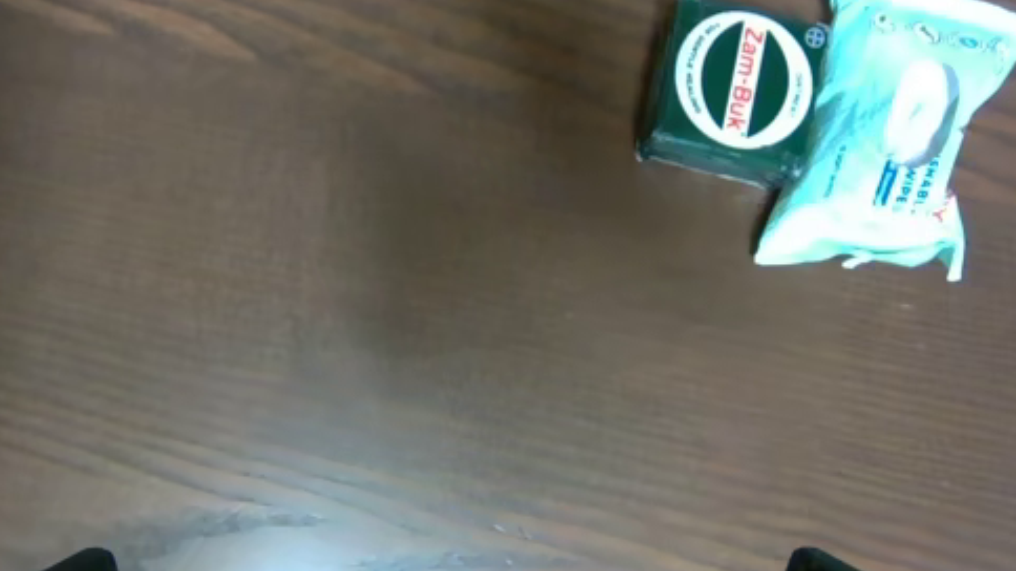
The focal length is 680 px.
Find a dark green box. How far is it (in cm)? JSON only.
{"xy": [725, 122], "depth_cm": 26.5}
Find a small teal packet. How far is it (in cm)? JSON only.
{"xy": [926, 49], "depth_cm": 26.2}
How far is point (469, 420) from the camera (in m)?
0.281
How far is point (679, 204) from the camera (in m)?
0.289
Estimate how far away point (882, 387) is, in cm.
28.6
